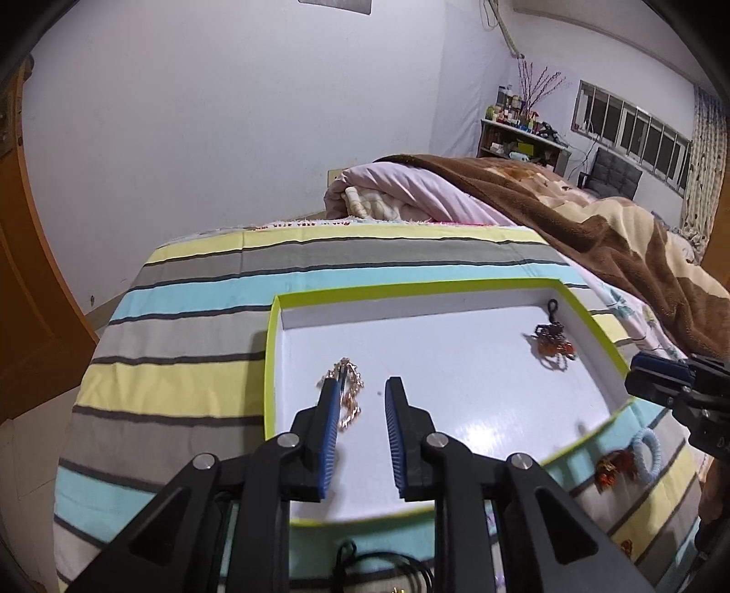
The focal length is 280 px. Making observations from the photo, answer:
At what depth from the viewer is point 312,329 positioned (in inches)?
8.45

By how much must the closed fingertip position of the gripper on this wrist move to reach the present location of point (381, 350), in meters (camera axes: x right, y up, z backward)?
(0.016, 0.008, -0.072)

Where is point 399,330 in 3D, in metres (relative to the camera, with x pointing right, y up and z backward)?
(0.030, -0.013, -0.218)

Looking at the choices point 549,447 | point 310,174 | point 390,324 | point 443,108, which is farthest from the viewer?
point 443,108

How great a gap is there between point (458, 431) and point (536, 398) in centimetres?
7.5

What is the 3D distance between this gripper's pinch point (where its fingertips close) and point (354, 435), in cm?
4.4

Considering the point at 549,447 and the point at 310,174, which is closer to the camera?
the point at 549,447

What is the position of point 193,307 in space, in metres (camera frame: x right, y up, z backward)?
(-0.152, 0.005, -0.224)

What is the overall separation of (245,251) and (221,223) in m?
0.95

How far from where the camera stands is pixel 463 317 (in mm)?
233

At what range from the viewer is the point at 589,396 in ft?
0.57

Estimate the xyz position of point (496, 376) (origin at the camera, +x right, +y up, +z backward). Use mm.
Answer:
(101, -47, -190)

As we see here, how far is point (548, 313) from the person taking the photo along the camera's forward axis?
24.7cm

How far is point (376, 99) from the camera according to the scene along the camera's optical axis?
1134mm

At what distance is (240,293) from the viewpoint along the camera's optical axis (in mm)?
241

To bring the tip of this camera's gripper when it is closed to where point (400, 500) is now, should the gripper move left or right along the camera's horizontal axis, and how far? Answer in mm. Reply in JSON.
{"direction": "right", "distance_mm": 22}

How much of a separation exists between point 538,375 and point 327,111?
1.32 m

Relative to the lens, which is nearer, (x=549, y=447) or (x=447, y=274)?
(x=549, y=447)

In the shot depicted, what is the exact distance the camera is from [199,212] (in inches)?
37.63

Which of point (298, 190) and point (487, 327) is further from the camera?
point (298, 190)

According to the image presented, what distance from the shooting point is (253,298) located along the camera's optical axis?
23.8 cm

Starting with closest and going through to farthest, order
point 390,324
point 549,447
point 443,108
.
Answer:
point 549,447, point 390,324, point 443,108

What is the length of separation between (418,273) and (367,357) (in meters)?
0.12

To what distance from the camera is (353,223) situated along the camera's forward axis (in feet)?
1.14

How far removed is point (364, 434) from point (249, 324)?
0.417 feet

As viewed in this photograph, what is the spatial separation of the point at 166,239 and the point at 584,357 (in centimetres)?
127.8

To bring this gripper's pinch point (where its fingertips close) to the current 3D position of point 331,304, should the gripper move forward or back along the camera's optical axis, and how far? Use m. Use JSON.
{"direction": "forward", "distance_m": 0.079}
